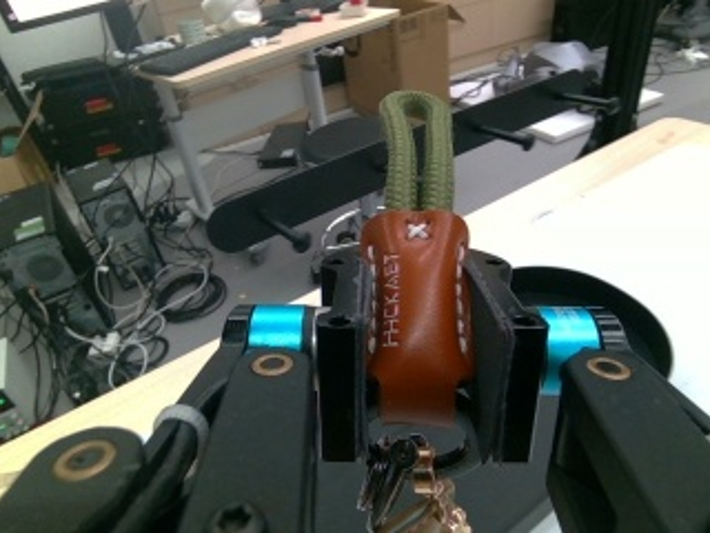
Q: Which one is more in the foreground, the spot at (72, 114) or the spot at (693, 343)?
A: The spot at (693, 343).
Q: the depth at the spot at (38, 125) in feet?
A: Roughly 7.5 ft.
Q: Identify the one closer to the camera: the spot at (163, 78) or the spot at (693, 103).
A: The spot at (163, 78).
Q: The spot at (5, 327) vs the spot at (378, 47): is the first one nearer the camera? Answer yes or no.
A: Yes.
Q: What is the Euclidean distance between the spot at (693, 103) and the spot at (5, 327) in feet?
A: Roughly 10.0 ft.
